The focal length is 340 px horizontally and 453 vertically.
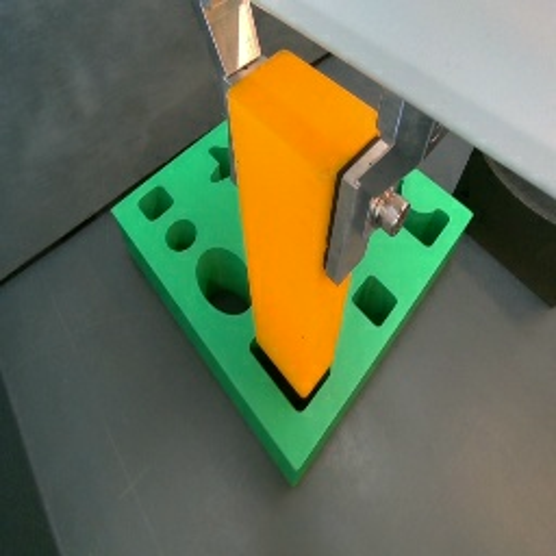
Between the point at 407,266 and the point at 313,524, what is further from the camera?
the point at 407,266

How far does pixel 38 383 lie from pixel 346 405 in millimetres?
254

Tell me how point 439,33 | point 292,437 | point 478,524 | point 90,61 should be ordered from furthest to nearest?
point 90,61 → point 478,524 → point 292,437 → point 439,33

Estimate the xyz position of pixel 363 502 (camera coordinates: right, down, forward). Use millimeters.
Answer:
(67, 121, 244)

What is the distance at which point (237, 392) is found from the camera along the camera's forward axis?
0.758 feet

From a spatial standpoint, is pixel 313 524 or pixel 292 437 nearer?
pixel 292 437

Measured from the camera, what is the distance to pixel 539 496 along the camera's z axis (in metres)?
0.24

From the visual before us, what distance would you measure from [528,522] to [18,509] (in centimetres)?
35.1

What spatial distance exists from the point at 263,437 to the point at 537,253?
0.27 meters

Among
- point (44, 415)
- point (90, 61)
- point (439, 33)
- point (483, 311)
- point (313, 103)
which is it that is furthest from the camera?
point (90, 61)

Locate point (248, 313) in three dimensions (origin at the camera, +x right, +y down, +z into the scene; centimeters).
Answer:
(-1.7, 1.9, 25.4)

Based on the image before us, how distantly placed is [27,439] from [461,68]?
1.076ft

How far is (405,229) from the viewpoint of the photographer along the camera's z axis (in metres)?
0.29

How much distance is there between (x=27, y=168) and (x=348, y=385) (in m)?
0.33

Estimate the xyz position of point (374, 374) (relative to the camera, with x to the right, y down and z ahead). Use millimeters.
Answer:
(87, 59, 285)

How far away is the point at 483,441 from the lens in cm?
26.1

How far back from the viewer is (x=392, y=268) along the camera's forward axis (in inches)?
10.68

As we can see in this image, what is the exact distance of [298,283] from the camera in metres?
0.15

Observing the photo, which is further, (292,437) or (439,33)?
(292,437)

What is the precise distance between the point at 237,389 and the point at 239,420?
0.161 ft

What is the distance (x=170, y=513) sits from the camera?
242 mm

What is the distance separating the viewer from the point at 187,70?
394 mm

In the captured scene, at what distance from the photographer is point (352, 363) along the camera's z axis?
237 mm
